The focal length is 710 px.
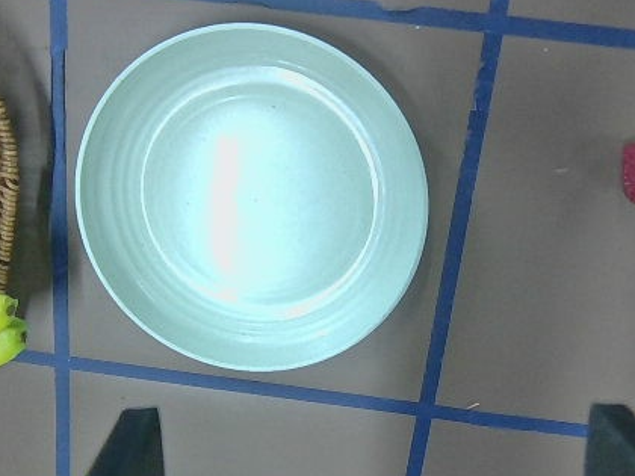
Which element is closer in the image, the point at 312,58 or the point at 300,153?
the point at 312,58

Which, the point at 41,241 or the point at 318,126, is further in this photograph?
the point at 41,241

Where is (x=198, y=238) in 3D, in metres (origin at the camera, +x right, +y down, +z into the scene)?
(-0.070, 0.000, 0.419)

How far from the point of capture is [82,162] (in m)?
0.391

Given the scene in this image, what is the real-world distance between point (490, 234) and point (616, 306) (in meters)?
0.088

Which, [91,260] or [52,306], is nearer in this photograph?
[91,260]

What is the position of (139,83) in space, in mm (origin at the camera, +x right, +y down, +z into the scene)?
(-95, -83, 382)

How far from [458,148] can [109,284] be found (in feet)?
0.704

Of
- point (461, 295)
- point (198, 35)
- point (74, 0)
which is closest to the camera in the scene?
point (198, 35)

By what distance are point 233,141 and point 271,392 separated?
6.52 inches

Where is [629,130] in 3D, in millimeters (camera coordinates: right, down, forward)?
(171, -59, 386)

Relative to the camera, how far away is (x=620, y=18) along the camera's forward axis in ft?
1.208

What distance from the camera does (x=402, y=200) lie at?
392 mm

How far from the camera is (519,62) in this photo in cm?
38.0

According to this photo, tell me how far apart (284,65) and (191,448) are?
0.262 meters

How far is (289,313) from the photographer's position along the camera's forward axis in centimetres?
42.5

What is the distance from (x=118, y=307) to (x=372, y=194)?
0.178 metres

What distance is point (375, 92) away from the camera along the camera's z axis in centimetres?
37.0

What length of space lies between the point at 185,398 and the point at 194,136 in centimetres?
17.5

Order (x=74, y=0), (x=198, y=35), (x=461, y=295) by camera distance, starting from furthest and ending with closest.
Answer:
(x=461, y=295) > (x=74, y=0) > (x=198, y=35)

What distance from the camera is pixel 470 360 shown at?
438 mm

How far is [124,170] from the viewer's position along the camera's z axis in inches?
15.95

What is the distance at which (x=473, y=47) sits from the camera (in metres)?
0.379
